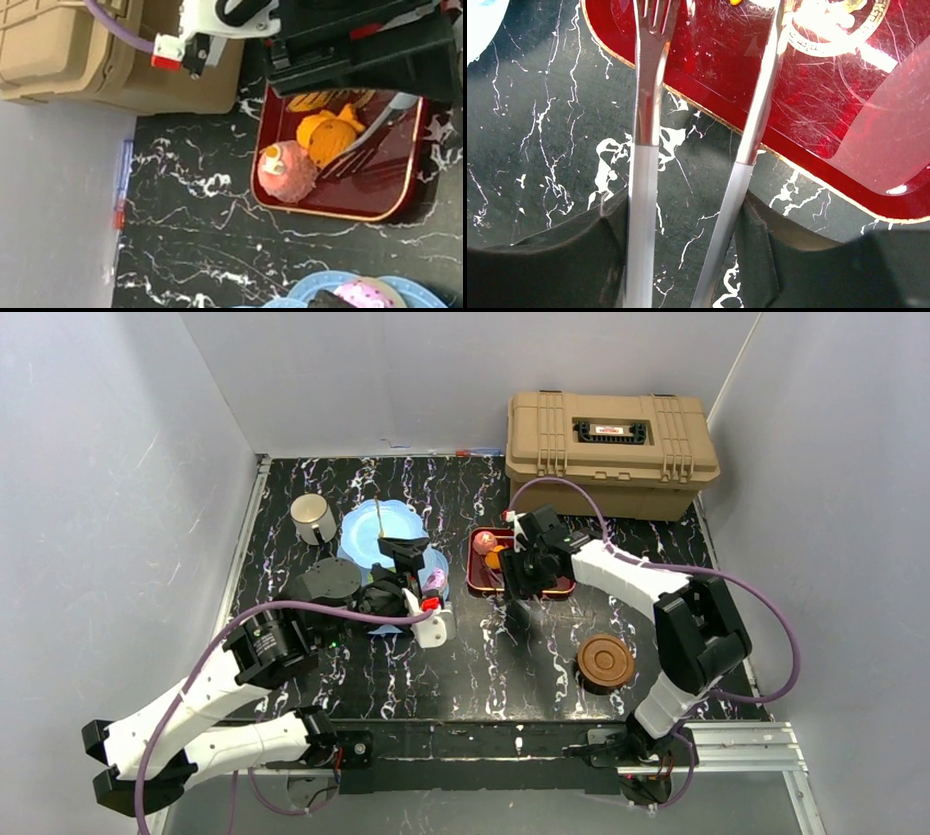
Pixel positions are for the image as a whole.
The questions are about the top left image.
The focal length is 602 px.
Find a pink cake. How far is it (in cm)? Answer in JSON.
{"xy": [286, 169], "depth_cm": 52.8}
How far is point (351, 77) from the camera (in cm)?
34.9
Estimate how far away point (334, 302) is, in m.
0.13
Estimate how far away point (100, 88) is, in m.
0.53
